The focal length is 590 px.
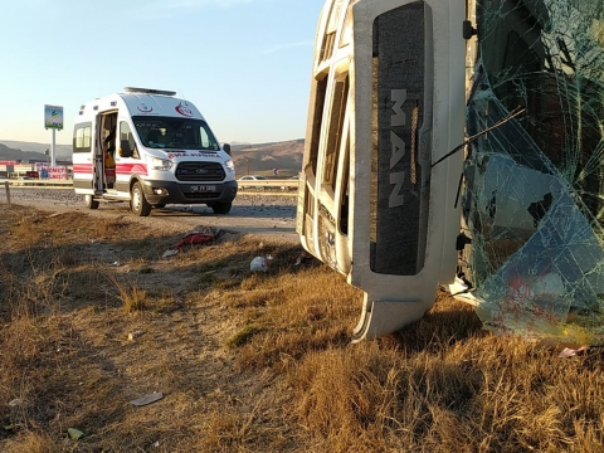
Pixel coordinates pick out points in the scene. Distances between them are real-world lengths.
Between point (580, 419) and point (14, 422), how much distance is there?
3.07 m

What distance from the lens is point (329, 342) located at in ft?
13.2

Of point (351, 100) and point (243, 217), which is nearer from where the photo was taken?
point (351, 100)

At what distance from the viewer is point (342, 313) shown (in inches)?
181

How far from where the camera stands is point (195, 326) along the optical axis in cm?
511

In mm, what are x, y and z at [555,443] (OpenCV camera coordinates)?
(1121, 960, 2605)

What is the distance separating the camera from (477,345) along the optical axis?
3545 mm

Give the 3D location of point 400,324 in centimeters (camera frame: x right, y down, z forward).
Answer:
(60, 59, 357)

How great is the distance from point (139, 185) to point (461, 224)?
1002 cm

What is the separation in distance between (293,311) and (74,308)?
2472mm

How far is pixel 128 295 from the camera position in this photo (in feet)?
19.6

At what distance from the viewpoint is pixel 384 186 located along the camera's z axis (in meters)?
3.29

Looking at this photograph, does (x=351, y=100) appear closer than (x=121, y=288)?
Yes

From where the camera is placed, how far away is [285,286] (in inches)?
228

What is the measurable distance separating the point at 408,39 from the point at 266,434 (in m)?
2.29

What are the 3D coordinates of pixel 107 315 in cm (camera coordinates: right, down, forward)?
(-185, 84, 555)

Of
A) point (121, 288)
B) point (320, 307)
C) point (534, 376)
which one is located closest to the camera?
point (534, 376)

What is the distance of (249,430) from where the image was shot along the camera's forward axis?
10.1 ft

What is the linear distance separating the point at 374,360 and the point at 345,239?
0.72 m

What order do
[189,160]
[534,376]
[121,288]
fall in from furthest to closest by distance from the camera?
[189,160] > [121,288] > [534,376]

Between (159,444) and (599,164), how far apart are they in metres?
2.81

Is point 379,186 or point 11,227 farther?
point 11,227

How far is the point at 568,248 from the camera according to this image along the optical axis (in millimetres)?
3295
